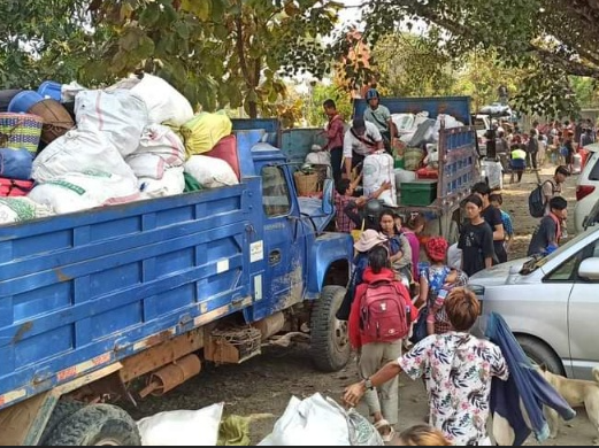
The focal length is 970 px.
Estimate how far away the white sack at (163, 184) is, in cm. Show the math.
Edge pixels: (139, 186), (185, 179)
Physical span ≈ 29.4 cm
Apparent span = √((185 − 139)² + (186 − 179)²) = 47 px
Depth = focal length × physical span ÷ apparent span = 970 × 29.4 ÷ 47 = 606.8 cm
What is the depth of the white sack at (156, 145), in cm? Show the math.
Edge pixels: (139, 139), (186, 154)
Physical span ≈ 32.7 cm
Apparent span = √((186 − 139)² + (154 − 139)²) = 49 px
Depth = focal length × physical span ÷ apparent span = 970 × 32.7 ÷ 49 = 647.3 cm
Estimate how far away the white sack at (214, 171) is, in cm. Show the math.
Edge pixels: (184, 172), (235, 172)
Physical span ≈ 34.2 cm
Apparent span = 235 − 184 = 51 px
Depth = focal length × physical span ÷ apparent span = 970 × 34.2 ÷ 51 = 650.5 cm
